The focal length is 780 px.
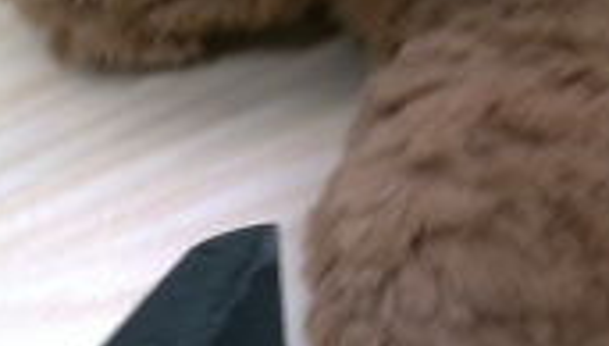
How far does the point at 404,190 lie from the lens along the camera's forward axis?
0.370 feet

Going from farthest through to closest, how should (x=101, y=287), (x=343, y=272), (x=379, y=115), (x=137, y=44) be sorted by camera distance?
(x=137, y=44), (x=101, y=287), (x=379, y=115), (x=343, y=272)

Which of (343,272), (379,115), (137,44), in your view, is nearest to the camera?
(343,272)

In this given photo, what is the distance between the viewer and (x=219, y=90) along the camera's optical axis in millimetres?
200

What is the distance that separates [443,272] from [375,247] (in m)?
0.011

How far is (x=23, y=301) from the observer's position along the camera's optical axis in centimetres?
16.6

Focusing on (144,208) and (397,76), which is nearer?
(397,76)

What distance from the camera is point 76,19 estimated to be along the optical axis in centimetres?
19.1

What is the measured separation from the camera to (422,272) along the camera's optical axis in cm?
10.4

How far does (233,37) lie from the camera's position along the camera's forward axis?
0.212 meters

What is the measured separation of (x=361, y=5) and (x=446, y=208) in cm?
6.1

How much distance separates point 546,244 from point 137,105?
124mm

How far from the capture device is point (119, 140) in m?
0.192

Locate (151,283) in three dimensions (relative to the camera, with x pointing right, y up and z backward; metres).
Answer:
(-0.031, -0.023, -0.166)

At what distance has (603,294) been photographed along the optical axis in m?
0.096

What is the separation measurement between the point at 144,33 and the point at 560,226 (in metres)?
0.122

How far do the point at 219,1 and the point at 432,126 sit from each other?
84mm

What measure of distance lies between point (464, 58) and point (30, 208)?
0.103 m

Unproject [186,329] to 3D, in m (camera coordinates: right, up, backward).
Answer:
(-0.011, -0.015, -0.077)

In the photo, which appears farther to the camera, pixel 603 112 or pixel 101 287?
pixel 101 287

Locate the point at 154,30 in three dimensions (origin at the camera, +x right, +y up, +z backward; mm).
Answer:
(-33, 33, -193)

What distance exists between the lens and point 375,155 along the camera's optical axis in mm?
123
